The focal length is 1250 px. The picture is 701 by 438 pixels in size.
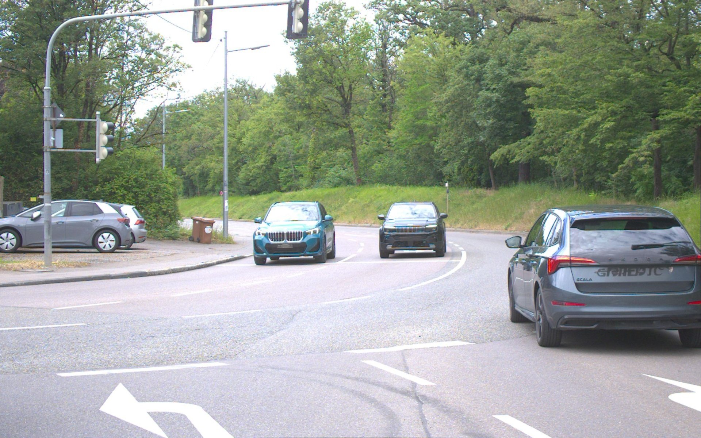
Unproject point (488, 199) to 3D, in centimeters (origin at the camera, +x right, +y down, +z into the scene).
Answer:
(776, -81, 6932)

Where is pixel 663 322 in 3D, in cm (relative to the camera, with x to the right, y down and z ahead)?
(296, 100, 1171)

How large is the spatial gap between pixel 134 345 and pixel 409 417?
521 centimetres

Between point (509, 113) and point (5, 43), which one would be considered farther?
point (509, 113)

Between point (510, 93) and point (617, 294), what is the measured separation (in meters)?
55.9

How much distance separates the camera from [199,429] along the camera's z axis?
8.03 metres

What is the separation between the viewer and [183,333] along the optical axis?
1435 centimetres

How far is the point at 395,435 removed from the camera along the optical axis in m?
7.91

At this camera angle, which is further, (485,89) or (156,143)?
(485,89)

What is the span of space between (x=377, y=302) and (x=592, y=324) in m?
7.68

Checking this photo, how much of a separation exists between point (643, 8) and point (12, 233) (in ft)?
135

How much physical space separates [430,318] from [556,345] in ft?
13.3

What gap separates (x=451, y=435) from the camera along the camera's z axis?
7922 millimetres

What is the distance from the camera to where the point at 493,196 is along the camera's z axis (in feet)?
229

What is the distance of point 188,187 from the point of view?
4817 centimetres

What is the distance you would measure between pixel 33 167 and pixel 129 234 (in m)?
13.1

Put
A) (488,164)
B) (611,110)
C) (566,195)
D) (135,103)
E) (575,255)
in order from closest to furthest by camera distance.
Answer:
1. (575,255)
2. (611,110)
3. (135,103)
4. (566,195)
5. (488,164)

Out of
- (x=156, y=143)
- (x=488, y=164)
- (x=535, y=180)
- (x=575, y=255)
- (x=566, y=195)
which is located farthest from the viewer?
(x=488, y=164)

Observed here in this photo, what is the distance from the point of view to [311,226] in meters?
31.8

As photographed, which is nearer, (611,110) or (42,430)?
(42,430)

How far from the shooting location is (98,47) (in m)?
50.1

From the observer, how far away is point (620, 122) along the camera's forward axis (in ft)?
143

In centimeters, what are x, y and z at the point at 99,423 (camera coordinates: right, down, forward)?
(-164, 137, 826)
